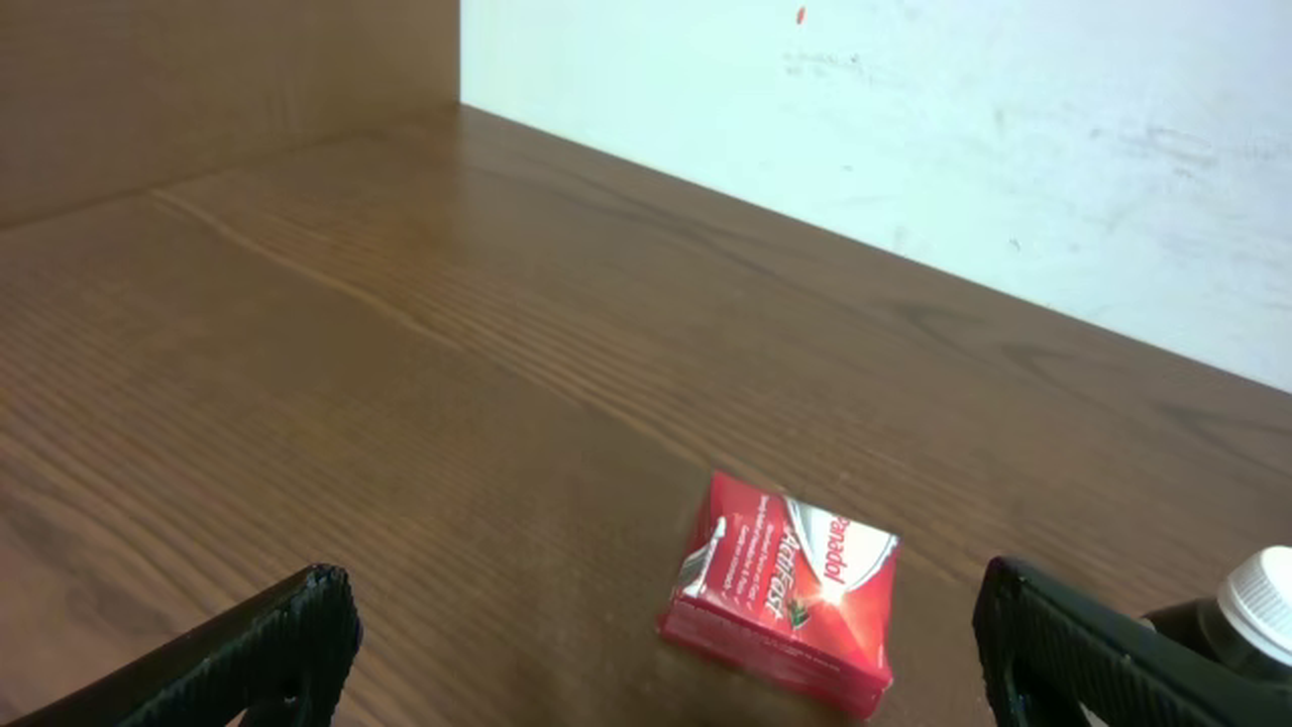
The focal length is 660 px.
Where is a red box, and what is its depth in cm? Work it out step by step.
Pixel: (782, 592)
Endpoints: (688, 557), (885, 629)
Size in pixels = sqrt((885 - 688)^2 + (629 - 557)^2) = 210 px
Real size ≈ 7.8 cm
Distance from the camera = focal length * real size / size in pixels = 660 * 7.8 / 210 = 24.5 cm
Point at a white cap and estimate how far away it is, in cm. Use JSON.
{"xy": [1254, 596], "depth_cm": 19.0}
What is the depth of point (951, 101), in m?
0.506
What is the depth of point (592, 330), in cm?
42.4
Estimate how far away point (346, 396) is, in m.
0.343
